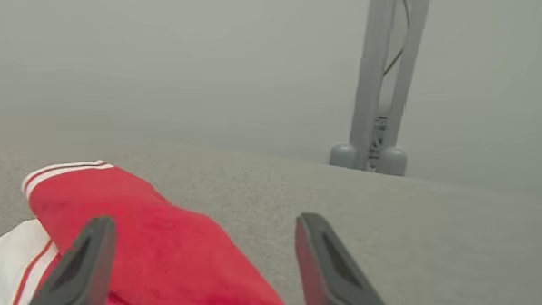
- direct distance the surface at (93, 245)–the surface at (483, 38): 0.644m
- the surface at (162, 284) depth: 0.215m
- depth gap the surface at (160, 265) vs the surface at (49, 299): 0.151m
- far object the surface at (93, 245) vs the surface at (483, 38): the surface at (483, 38)
- the surface at (88, 76) distance to camera: 0.768m
- the surface at (302, 44) depth: 0.676m
